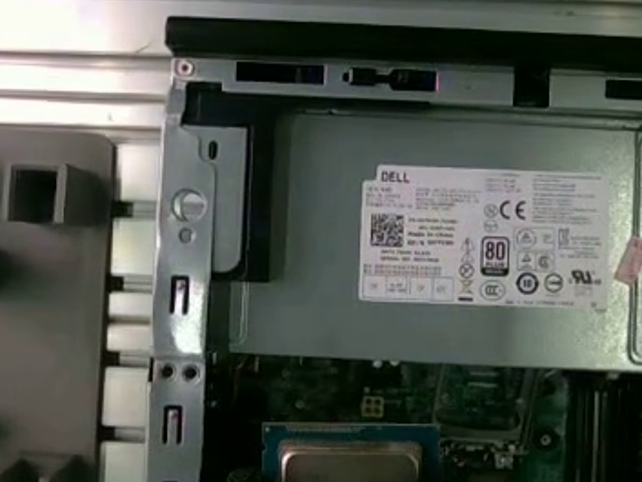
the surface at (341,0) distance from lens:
0.386 m
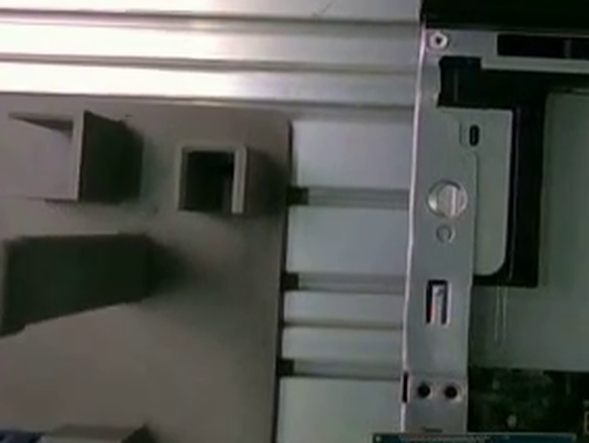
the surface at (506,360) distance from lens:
0.220 m
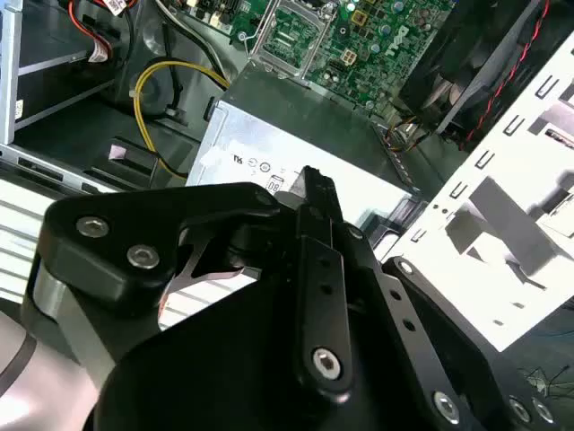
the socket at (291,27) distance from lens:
0.304 m
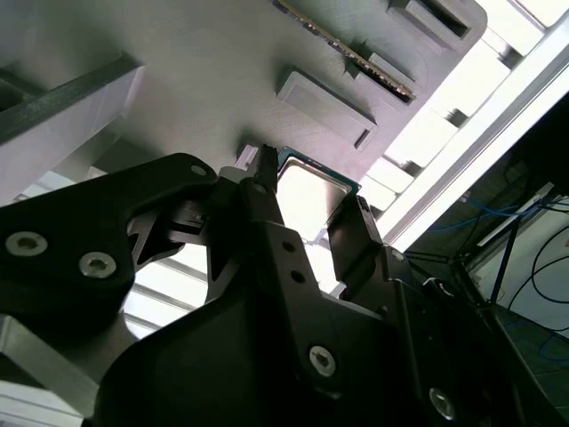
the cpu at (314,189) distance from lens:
0.144 m
